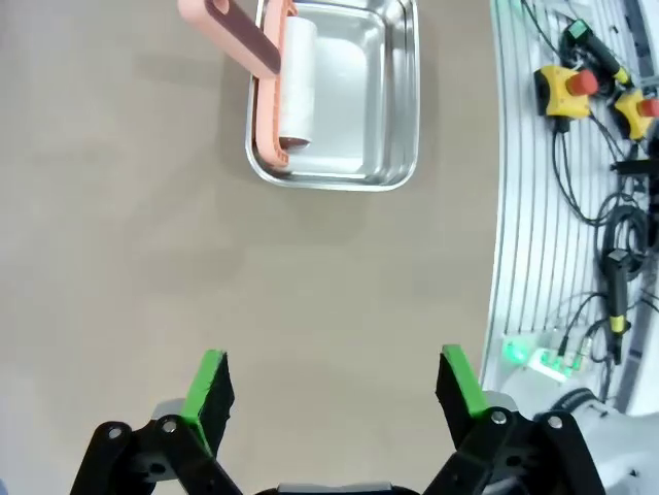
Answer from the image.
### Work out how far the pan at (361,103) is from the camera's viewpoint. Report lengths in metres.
Approx. 0.315 m

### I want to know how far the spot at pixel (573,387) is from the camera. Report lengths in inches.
Approx. 18.0 in

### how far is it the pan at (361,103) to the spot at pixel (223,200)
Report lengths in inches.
Approx. 5.8 in

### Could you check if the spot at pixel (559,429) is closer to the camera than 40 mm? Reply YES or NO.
NO

